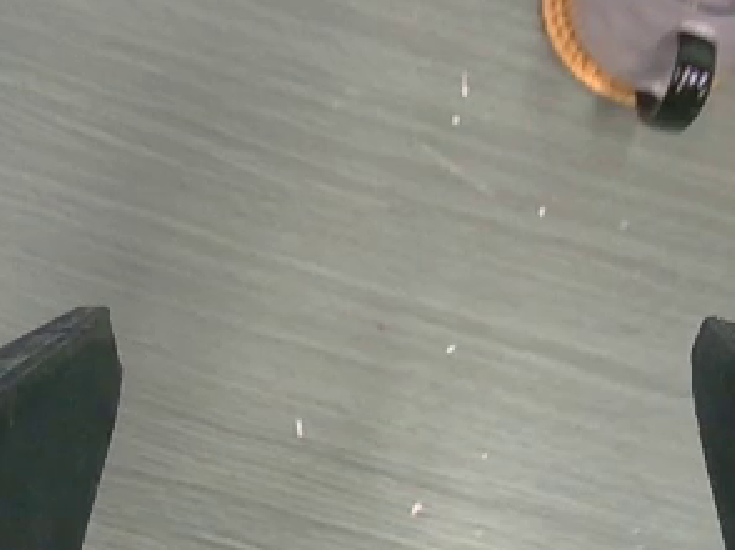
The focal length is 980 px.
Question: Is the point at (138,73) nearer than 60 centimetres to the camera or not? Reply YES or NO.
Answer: YES

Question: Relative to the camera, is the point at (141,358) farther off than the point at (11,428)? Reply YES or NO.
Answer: YES

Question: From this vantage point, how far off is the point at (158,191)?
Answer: about 41.6 centimetres

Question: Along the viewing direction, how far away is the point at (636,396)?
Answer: about 40.8 centimetres

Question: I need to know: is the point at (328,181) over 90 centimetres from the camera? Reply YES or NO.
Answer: NO

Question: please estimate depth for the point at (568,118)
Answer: about 43.4 centimetres

